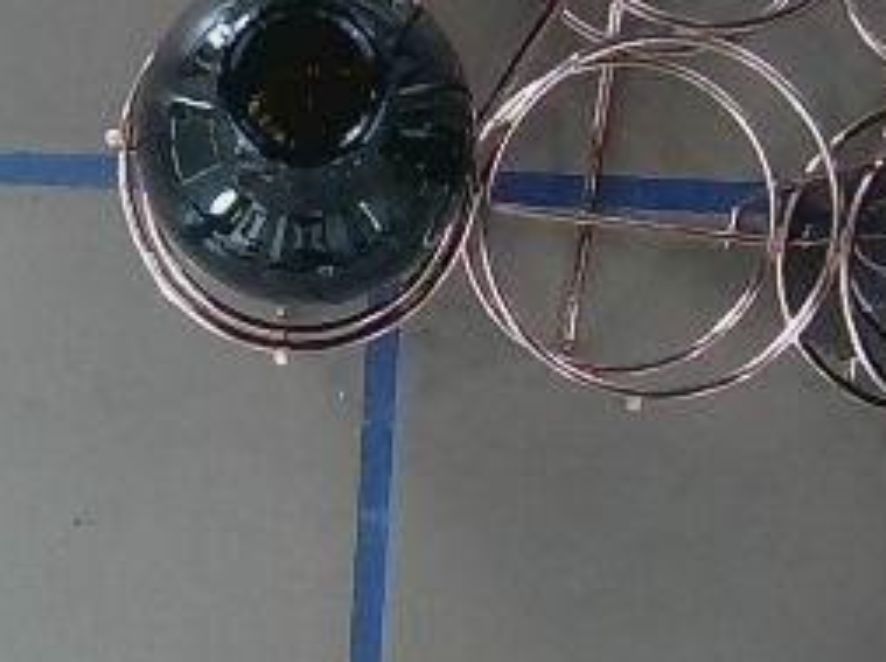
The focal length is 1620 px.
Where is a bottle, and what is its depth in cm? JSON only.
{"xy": [302, 124], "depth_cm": 24.1}
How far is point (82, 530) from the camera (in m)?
0.507
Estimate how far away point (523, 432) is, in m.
0.503
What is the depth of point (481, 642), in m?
0.512
